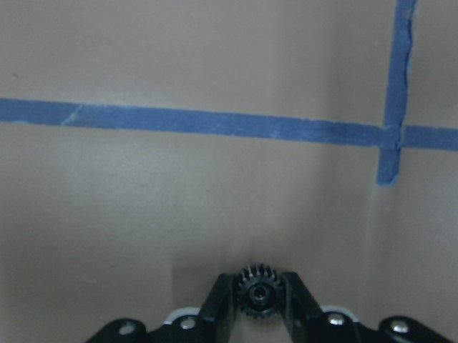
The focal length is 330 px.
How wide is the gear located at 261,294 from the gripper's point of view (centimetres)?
approximately 1.9 centimetres

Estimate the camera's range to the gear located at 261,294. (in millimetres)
approximately 142 millimetres

